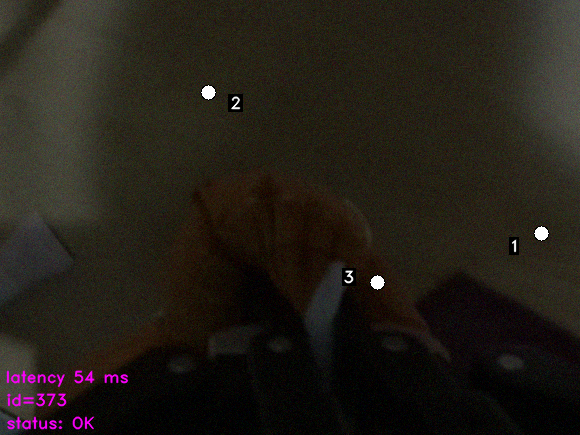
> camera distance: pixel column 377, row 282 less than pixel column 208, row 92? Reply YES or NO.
YES
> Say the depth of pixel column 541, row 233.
~26.8 centimetres
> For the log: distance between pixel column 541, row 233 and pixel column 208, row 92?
~12.8 centimetres
